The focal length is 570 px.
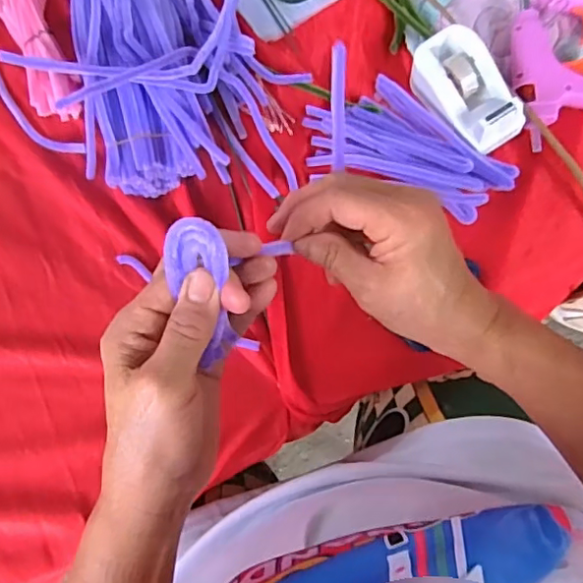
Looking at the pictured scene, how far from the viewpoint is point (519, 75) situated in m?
0.507

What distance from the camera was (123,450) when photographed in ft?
0.805

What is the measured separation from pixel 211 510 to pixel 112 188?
0.911 feet

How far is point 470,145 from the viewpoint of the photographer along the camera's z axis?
1.597 ft

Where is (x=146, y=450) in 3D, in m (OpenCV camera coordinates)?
(-0.064, 0.070, 0.243)

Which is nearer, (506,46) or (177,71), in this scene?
(177,71)

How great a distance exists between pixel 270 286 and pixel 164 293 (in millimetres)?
55

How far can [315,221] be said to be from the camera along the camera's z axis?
0.995 feet

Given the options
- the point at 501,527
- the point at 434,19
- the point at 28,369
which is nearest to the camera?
the point at 501,527

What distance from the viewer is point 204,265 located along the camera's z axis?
0.849 ft

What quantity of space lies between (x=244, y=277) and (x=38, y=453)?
0.254 m

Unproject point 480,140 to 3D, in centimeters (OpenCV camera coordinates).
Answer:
(15.3, -12.5, 48.2)

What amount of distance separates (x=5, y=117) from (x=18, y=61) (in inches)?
3.39

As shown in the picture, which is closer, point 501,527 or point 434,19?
point 501,527

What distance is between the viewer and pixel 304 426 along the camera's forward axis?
43.6cm

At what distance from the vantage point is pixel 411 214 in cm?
28.4

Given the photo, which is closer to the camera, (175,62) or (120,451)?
(120,451)

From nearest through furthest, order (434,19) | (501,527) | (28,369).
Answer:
(501,527) → (28,369) → (434,19)

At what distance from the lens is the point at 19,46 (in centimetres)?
49.7

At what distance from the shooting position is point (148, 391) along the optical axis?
23.7cm

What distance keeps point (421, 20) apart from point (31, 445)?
1.644ft

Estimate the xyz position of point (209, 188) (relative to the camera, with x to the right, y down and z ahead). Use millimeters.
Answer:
(-73, -89, 487)

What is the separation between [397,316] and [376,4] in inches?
14.44
